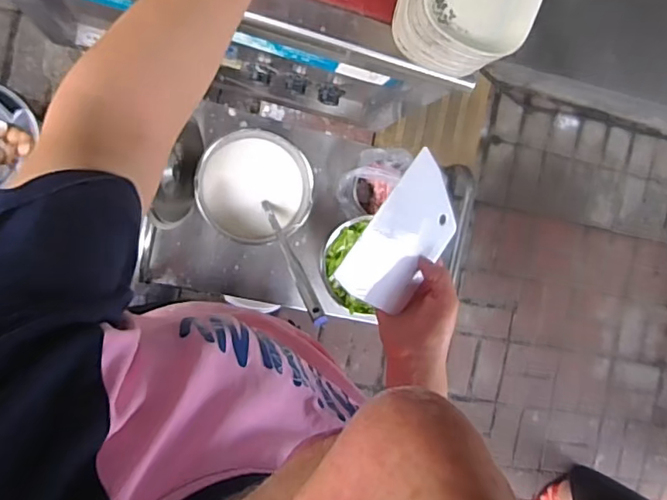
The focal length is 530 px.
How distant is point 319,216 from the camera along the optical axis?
3.116 ft

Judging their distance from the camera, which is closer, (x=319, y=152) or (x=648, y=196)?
(x=319, y=152)

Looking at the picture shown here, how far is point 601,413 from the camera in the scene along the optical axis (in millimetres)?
1376

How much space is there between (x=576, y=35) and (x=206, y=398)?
54.90 inches

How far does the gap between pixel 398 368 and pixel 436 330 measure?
48 mm

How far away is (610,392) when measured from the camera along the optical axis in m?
1.38

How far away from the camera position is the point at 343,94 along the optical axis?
35.84 inches

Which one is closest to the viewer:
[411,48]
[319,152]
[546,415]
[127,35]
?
[127,35]

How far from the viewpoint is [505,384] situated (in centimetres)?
138.8

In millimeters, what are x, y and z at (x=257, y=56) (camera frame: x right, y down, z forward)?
(-119, -302, 829)

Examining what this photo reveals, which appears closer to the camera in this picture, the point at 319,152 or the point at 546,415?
the point at 319,152

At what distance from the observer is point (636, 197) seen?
1.35 meters

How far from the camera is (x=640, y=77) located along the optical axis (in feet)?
4.38

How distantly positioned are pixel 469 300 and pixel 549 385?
30.7 cm

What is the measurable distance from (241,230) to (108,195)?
1.983 feet

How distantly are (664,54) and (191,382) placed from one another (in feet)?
4.76

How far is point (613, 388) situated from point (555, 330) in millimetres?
207

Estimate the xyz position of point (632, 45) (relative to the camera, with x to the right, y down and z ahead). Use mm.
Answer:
(729, -499, 1298)

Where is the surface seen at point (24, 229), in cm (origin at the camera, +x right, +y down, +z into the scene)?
(-14.5, -1.0, 25.1)

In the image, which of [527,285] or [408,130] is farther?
[527,285]

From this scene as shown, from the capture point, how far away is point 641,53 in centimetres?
130.4

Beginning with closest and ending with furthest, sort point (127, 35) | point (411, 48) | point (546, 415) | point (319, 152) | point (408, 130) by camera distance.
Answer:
point (127, 35), point (411, 48), point (319, 152), point (408, 130), point (546, 415)

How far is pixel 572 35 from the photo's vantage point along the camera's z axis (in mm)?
1328
